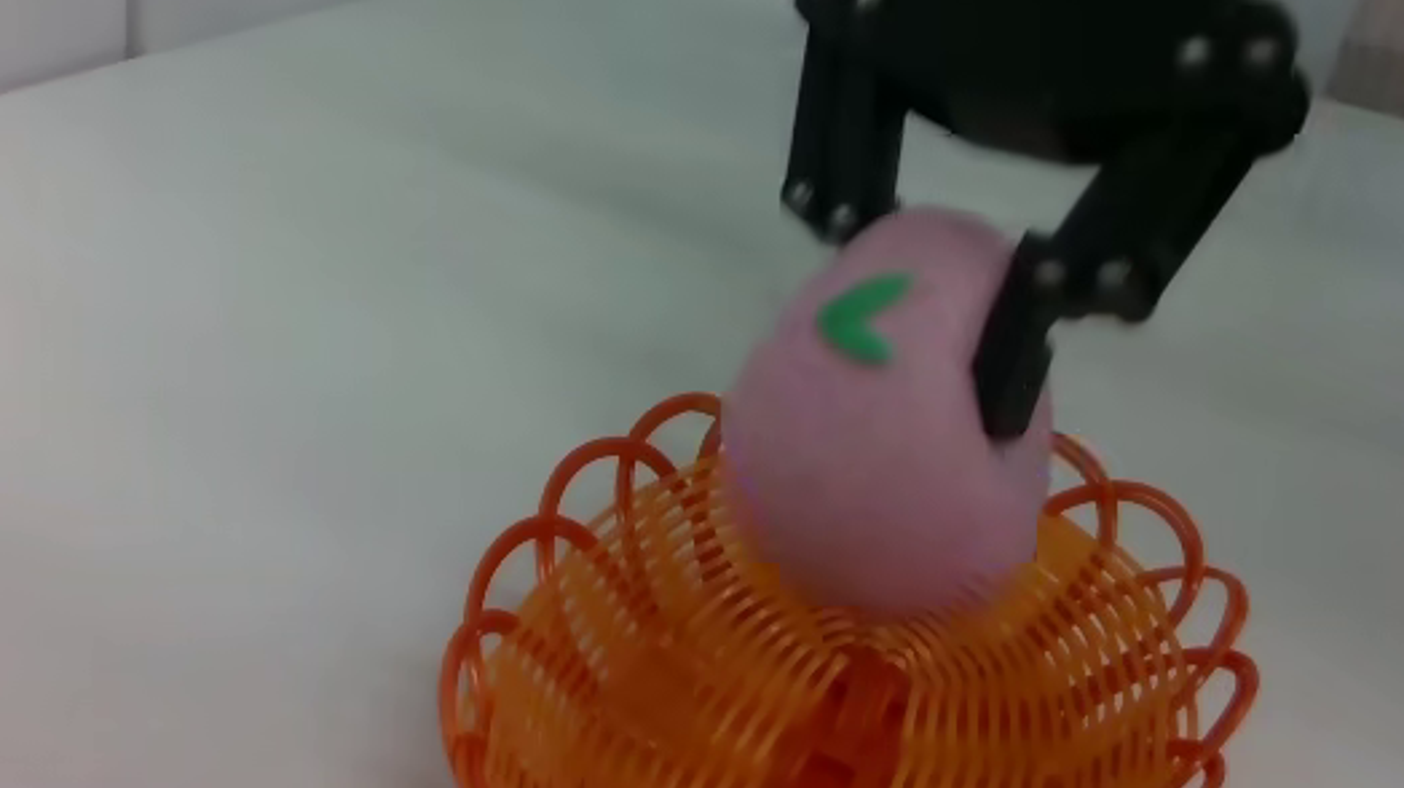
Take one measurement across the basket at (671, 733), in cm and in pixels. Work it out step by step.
Real size: about 13.9 cm
Opposite edges: (448, 649), (1233, 649)
Size in the image = 1233 - 448 = 785 px
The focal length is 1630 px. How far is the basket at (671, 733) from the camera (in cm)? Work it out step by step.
Depth = focal length * real size / size in the image = 1630 * 13.9 / 785 = 28.9 cm
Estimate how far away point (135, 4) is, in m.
0.595
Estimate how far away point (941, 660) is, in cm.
32.4
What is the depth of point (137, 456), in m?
0.367
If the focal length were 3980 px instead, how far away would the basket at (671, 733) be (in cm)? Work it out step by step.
Depth = focal length * real size / size in the image = 3980 * 13.9 / 785 = 70.5 cm
